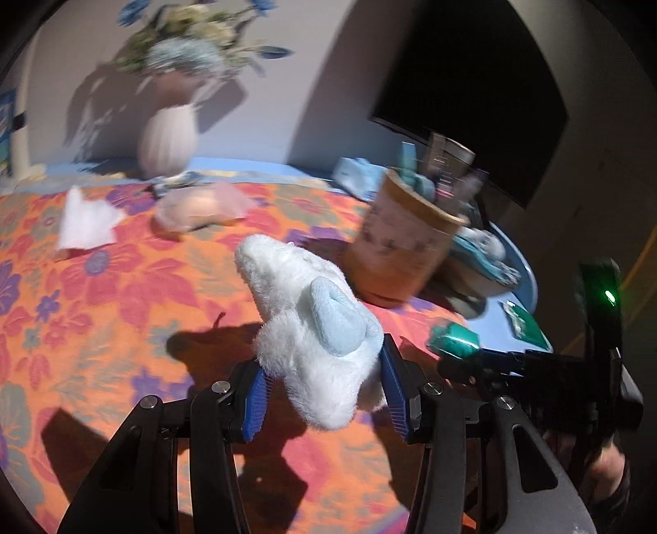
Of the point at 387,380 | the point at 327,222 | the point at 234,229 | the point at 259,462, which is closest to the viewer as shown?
the point at 387,380

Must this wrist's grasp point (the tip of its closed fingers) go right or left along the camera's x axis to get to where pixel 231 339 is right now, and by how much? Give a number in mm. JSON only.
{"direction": "left", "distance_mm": 68}

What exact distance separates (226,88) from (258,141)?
13.2 centimetres

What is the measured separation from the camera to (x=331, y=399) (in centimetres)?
8.2

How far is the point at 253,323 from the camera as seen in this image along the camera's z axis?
18.9cm

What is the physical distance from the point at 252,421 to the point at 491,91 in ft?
2.430

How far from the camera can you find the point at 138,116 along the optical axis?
0.958 ft

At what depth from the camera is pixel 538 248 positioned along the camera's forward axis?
4.941ft

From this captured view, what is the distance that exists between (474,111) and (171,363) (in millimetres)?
707

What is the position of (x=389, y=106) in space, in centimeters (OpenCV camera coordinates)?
(11.6, -30.7, 37.7)

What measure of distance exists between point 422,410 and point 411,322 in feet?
0.634

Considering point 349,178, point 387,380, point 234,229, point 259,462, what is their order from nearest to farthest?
point 387,380
point 259,462
point 234,229
point 349,178

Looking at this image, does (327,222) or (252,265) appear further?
(327,222)

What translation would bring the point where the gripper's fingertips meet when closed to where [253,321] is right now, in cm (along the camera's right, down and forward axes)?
(-5.6, 0.2, 6.1)

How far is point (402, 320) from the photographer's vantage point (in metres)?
0.252

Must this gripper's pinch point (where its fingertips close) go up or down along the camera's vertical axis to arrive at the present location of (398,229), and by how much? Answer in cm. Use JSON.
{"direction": "up", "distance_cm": 7.4}

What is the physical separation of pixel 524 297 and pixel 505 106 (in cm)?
51.3

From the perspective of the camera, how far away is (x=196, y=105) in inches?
13.01

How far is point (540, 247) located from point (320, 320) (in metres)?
2.278

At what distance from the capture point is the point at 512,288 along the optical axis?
0.968ft

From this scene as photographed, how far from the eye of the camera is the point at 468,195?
191mm

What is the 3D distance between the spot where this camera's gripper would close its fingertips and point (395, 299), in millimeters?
141

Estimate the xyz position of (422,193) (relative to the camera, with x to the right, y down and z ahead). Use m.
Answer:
(0.088, -0.073, 0.210)

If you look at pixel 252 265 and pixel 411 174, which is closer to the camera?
pixel 252 265

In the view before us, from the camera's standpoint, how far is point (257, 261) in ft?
0.330

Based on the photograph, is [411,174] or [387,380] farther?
[411,174]

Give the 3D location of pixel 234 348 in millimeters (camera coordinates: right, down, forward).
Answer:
(-65, 52, 166)
